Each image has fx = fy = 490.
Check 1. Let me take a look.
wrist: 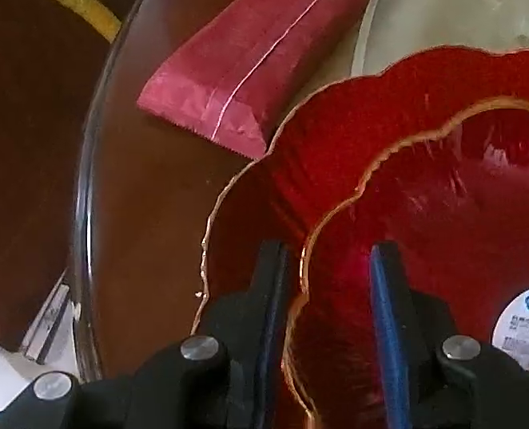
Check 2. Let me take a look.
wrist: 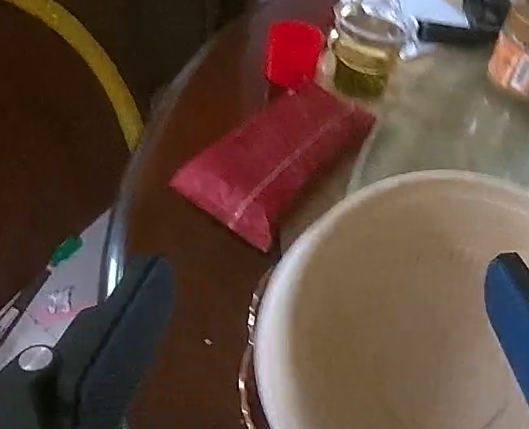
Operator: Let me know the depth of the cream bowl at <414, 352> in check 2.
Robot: It's 186 mm away.
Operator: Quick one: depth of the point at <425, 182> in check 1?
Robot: Roughly 160 mm from the viewpoint.
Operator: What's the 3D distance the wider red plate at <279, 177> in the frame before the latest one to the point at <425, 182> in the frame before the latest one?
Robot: About 50 mm apart.
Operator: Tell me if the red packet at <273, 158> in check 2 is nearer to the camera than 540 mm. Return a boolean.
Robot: true
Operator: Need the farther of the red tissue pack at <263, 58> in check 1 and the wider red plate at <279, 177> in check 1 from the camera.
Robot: The red tissue pack, by depth.
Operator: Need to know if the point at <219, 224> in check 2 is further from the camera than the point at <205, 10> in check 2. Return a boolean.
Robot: false
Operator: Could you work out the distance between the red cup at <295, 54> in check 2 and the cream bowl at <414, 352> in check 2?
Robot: Approximately 323 mm.
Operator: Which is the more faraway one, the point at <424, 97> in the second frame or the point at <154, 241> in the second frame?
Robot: It's the point at <424, 97> in the second frame.
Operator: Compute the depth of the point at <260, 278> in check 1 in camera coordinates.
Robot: Looks like 107 mm.
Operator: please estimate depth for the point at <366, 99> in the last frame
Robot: Close to 439 mm.
